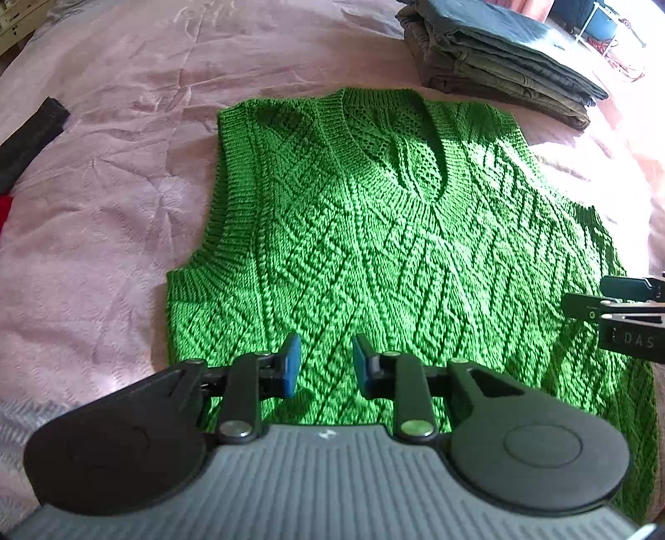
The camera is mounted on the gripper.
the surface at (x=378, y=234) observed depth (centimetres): 22.4
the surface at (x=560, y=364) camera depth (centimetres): 19.2
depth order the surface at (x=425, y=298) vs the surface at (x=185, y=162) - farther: surface at (x=185, y=162)
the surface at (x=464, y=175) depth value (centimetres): 26.8
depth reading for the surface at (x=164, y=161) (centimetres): 25.6
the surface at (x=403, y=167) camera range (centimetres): 26.5
